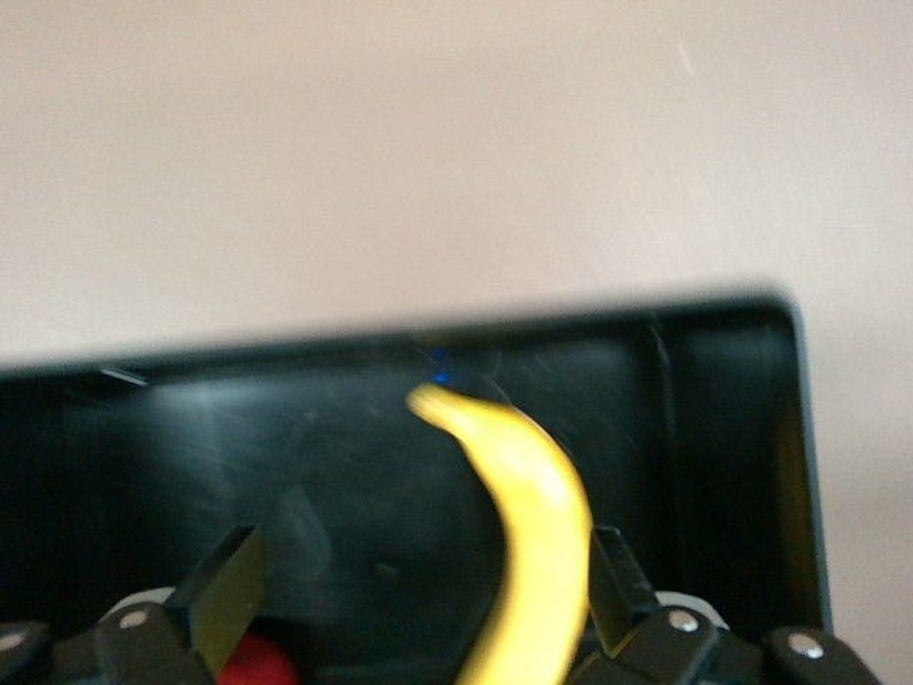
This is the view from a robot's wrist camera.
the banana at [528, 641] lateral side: Right.
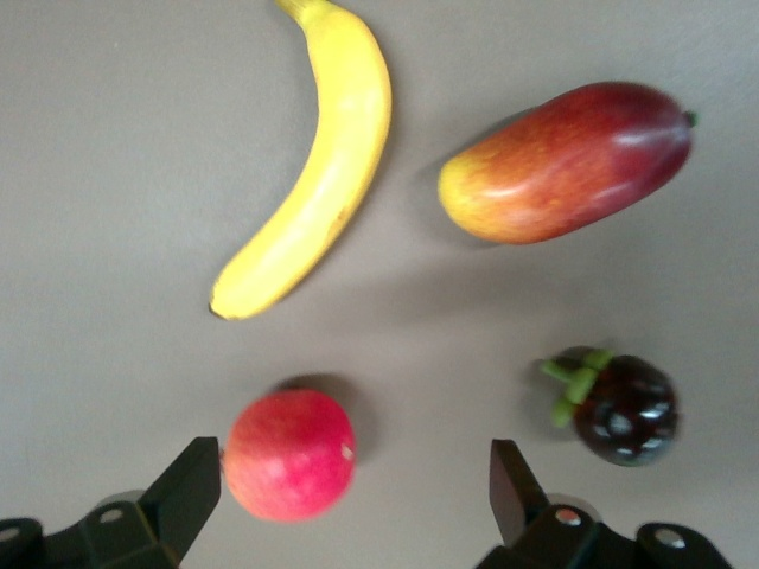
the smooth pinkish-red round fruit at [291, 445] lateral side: Left.
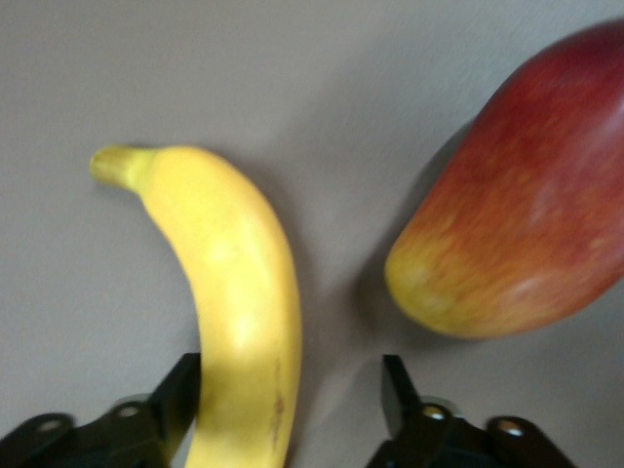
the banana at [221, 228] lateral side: Left.
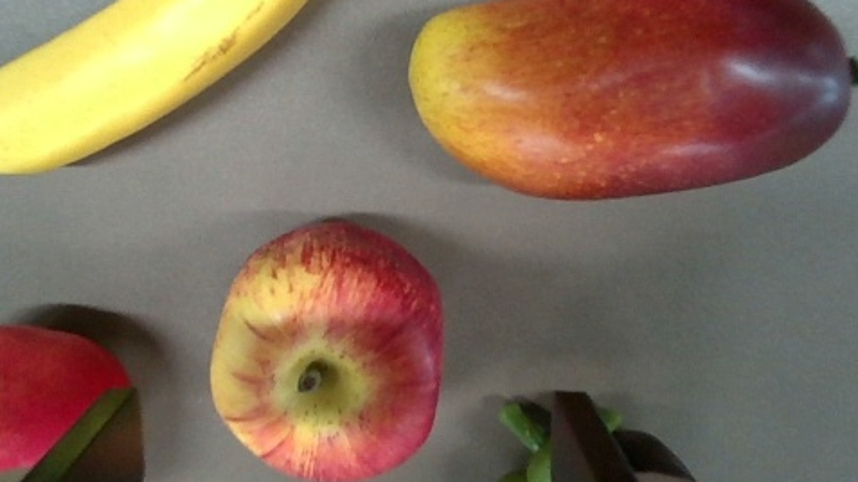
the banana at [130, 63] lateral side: Left.
